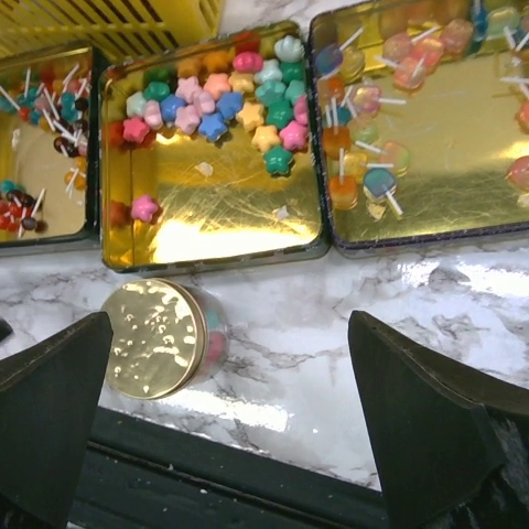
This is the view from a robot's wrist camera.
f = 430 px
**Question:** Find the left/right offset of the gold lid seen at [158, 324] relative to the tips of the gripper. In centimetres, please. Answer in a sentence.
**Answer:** It's 5.3cm to the left.

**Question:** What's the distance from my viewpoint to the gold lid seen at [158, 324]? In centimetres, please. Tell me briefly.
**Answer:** 29.5cm.

